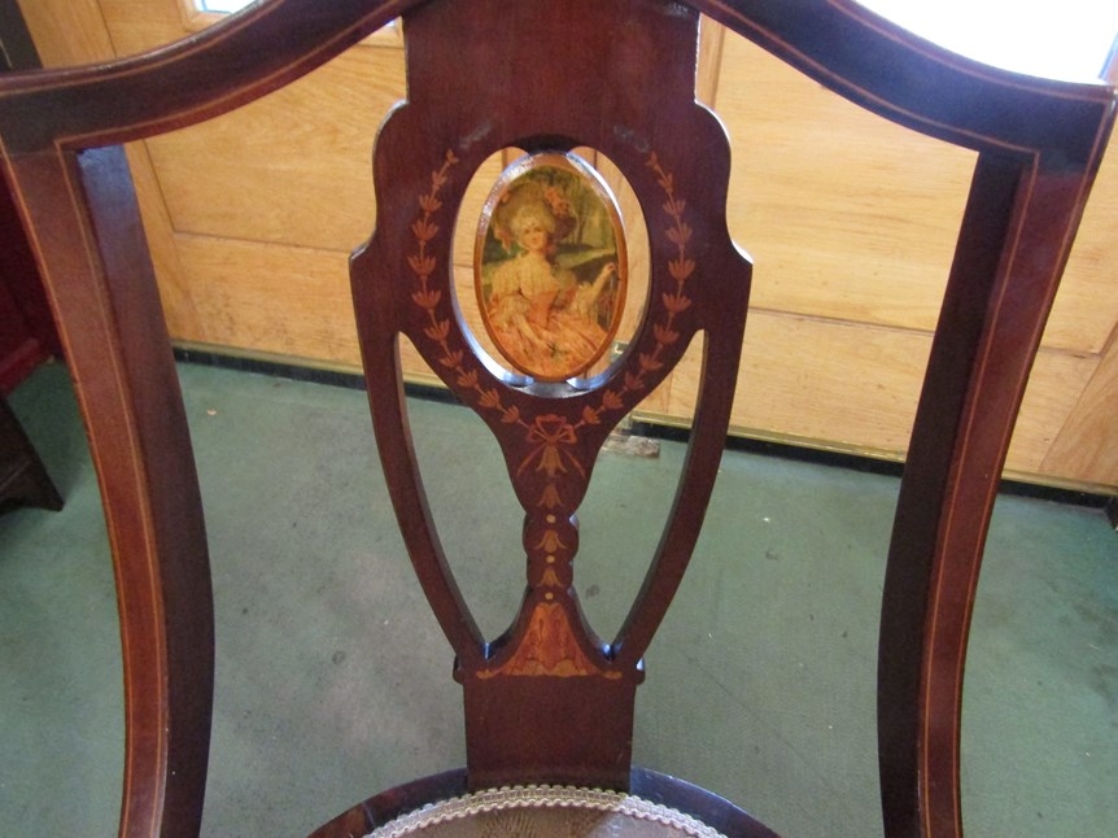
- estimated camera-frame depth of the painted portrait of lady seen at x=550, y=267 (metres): 0.507
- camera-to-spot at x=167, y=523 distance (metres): 0.559
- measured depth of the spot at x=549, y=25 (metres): 0.455
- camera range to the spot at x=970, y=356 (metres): 0.498
